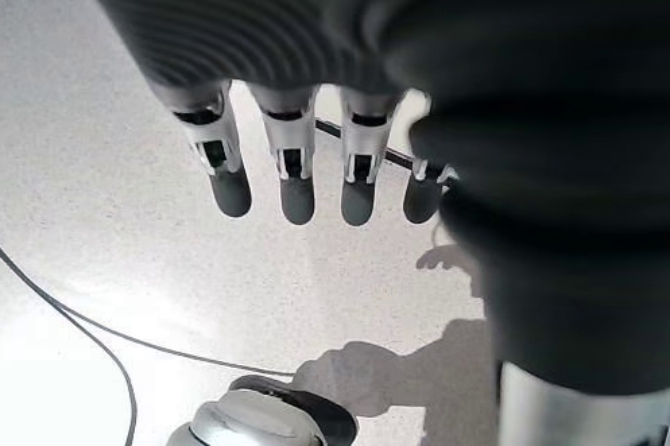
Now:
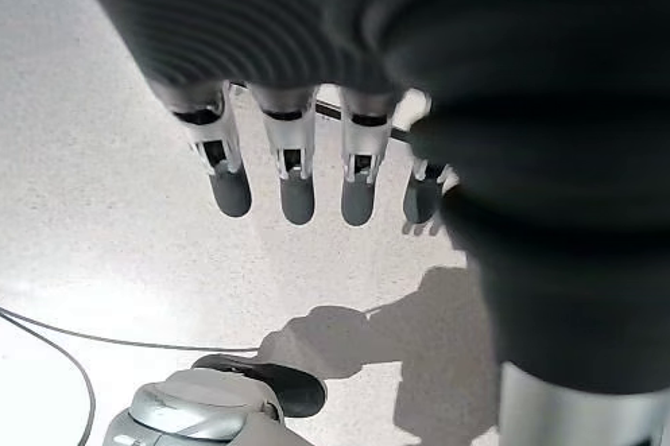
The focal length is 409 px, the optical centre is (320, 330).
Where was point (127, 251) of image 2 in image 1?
[187, 266]
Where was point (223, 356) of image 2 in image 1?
[262, 378]
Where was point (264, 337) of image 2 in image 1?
[302, 364]
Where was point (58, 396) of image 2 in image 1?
[101, 396]
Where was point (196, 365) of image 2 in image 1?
[239, 385]
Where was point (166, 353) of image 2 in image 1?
[211, 368]
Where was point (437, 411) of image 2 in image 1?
out of view
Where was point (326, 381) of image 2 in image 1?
[358, 417]
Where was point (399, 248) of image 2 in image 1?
[446, 295]
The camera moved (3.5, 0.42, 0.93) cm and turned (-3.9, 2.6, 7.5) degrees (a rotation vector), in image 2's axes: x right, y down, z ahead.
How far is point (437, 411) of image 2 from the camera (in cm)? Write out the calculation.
Match in image 1: out of view, so can't triangulate
Estimated depth ≈ 67.1 cm
